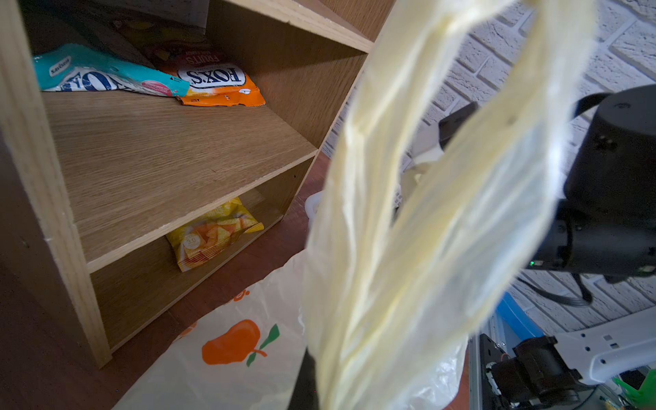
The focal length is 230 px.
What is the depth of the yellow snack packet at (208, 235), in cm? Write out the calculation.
Real size: about 11.8 cm
Edge pixels: (175, 253), (250, 214)
Apparent size = sqrt((250 - 175)^2 + (253 - 214)^2) = 85 px
Distance = focal length * real size / apparent size = 230 * 11.8 / 85 = 31.9 cm
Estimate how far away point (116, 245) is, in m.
0.150
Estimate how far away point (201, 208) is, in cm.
20.1
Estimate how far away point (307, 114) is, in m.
0.360
